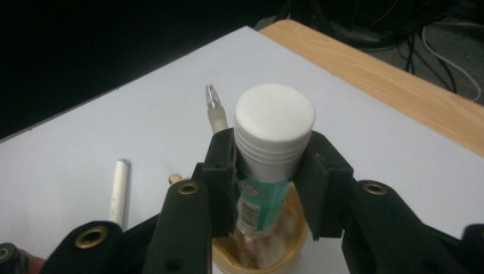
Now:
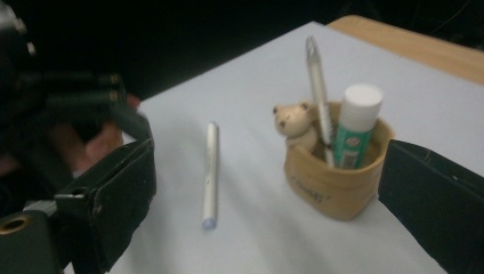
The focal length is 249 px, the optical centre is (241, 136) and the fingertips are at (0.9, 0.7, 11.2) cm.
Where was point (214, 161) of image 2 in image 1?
[119, 215]
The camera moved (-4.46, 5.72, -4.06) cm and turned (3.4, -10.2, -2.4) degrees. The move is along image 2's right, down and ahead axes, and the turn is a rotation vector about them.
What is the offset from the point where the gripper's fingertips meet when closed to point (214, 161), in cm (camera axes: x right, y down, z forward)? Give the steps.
Same point in image 1: (119, 215)
Lens distortion: small
With the camera's turn undone = (119, 215) rotated by (-3.4, 10.2, 2.4) degrees = (165, 222)
Shift in y = 222 - 161 = 61 px
Pixels from centre = 222 - 136 = 86 px
Depth = (focal length * move down - pixels from centre * move ahead) / shift = (249 * 5.72 - 86 * (-4.06)) / 61 = (1424.28 - (-349.16)) / 61 = 1773.44 / 61 = 29.1 cm
Right of the camera = (x - centre x) * depth / focal length = (214 - 241) * 29.1 / 249 = -3.2 cm
Down from the camera = (y - centre y) * depth / focal length = (161 - 136) * 29.1 / 249 = 2.9 cm
From the fingertips = (right, down, depth) - fingertips = (-3.2, 2.9, 29.1) - (0.9, 0.7, 11.2) = (-4.1, 2.2, 17.9) cm
Would closing now pinch that exact spot? no
